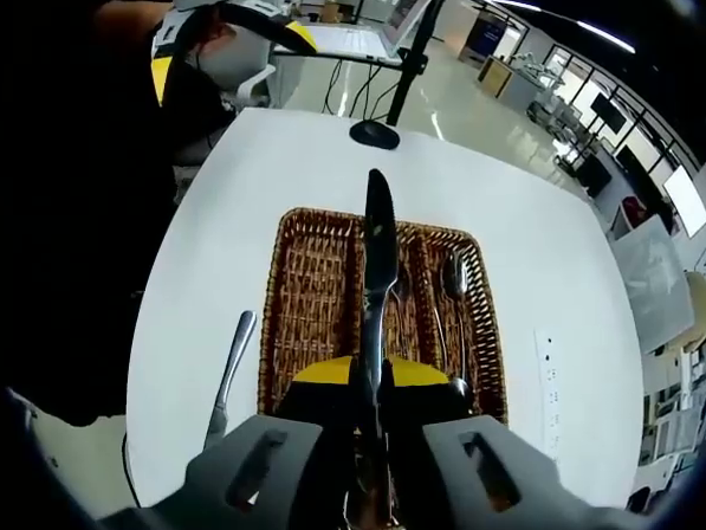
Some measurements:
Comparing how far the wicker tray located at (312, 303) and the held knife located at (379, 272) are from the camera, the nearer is the held knife.
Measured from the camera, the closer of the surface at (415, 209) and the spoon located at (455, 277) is the spoon located at (455, 277).
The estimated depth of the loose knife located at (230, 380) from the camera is 0.218 metres.
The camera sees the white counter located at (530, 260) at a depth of 0.385 metres.
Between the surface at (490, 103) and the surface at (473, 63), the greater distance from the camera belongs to the surface at (473, 63).
